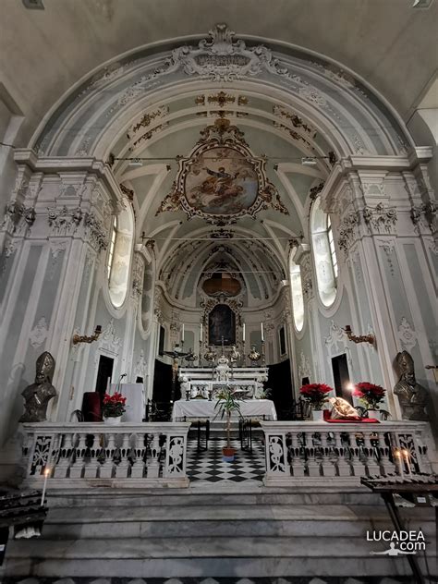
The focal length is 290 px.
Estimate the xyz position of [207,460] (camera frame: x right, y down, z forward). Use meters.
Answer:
(-0.23, 3.29, 5.72)

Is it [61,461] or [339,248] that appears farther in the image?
[339,248]

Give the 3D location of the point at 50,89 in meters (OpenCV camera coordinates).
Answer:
(-4.34, -5.22, 7.54)

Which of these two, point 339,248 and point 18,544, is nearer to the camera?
point 18,544

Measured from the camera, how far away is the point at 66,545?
2852 mm

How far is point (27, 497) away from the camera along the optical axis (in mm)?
2648

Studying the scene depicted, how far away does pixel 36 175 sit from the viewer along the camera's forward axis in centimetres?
722

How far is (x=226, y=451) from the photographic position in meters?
5.61

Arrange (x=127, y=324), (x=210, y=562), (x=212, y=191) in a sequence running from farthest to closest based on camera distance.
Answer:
(x=212, y=191) > (x=127, y=324) > (x=210, y=562)

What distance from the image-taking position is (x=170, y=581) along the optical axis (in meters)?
2.56

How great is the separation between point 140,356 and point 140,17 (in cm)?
1089

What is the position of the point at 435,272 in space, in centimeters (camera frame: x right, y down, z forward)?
(461, -42, 623)

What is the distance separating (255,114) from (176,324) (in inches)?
473

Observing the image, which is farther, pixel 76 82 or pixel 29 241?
pixel 76 82

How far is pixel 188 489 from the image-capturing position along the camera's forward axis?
144 inches

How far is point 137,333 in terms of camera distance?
11484 mm

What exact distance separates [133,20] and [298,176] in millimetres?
6651

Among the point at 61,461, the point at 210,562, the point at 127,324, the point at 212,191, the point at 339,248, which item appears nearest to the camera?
the point at 210,562

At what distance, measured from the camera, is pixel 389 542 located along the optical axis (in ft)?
9.32

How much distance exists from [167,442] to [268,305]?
14.5 metres

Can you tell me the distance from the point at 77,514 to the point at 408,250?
7426 millimetres

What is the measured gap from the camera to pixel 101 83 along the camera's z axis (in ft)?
27.7

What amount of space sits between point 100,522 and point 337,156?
870cm
